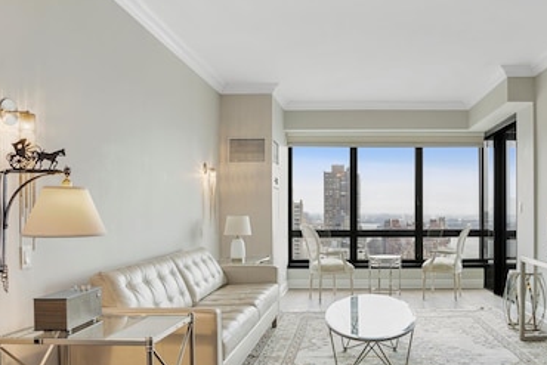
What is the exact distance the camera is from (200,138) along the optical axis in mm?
5411

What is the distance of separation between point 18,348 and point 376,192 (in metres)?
5.61

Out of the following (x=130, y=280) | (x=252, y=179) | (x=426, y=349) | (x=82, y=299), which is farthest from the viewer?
(x=252, y=179)

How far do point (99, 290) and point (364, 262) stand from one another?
535 cm

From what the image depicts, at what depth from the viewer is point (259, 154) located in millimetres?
6090

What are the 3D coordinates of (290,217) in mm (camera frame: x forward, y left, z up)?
(7445, -288, -566)

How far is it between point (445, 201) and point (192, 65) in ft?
14.0

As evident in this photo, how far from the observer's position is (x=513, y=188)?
18.5 feet

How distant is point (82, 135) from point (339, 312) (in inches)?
86.7

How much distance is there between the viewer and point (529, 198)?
4884 mm

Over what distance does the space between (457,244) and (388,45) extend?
9.91 feet

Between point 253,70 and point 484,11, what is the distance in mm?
2634

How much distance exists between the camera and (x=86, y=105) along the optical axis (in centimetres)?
320

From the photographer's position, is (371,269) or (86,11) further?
(371,269)

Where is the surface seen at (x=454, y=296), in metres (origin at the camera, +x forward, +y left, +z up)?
(6.17, -2.51, -1.58)

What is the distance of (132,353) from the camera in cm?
266

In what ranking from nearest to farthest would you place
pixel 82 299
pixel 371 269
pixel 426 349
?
1. pixel 82 299
2. pixel 426 349
3. pixel 371 269

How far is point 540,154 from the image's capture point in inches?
185

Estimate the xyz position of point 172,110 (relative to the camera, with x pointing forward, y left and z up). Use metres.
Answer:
(4.63, 0.89, 0.64)

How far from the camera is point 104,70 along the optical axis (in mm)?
3459

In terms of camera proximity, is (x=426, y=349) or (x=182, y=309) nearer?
(x=182, y=309)

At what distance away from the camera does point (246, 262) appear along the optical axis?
5528 mm

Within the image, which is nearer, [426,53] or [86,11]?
[86,11]
